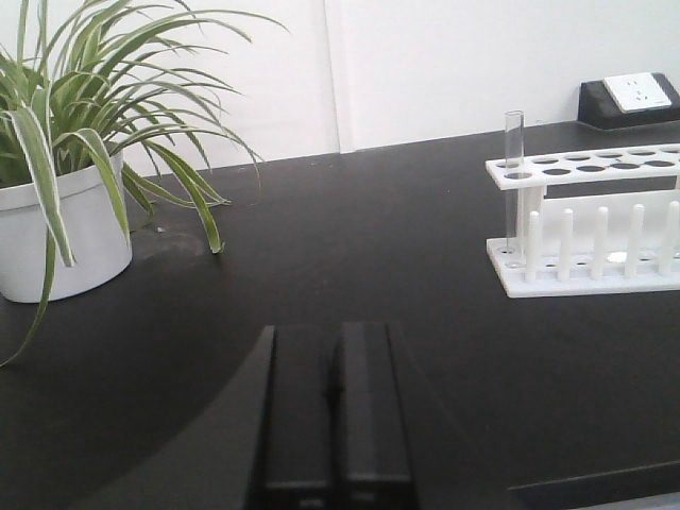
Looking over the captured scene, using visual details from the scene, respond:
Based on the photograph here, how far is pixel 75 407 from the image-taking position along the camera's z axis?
38.1 cm

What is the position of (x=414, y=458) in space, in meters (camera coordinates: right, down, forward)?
(0.012, 0.031, 0.074)

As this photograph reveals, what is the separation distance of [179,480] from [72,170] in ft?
1.774

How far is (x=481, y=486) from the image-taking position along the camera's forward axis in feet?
0.223

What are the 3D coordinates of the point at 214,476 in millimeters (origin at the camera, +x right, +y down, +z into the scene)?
(-15, 31, 67)

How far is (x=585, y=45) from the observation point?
0.929m

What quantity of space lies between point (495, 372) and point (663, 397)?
0.328 feet

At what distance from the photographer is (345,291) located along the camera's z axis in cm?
49.2

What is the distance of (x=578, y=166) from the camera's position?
0.469 metres

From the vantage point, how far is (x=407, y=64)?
3.003 feet

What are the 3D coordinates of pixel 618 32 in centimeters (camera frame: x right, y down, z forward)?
(50.5, -35.4, 92.5)

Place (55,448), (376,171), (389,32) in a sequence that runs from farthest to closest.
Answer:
(389,32) > (376,171) > (55,448)

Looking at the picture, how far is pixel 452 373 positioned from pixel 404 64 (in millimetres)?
673

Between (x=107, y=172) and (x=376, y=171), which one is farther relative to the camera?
(x=376, y=171)

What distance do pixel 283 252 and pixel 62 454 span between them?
302mm

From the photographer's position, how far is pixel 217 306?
19.39 inches

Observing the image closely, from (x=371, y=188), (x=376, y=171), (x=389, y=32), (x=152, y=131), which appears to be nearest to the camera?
(x=152, y=131)

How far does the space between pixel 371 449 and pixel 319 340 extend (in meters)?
0.033

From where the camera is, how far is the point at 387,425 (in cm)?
8.1

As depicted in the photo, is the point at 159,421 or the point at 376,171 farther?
the point at 376,171

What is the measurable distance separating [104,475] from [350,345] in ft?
0.948

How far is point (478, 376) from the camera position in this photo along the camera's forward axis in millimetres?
366

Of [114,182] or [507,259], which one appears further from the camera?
[507,259]
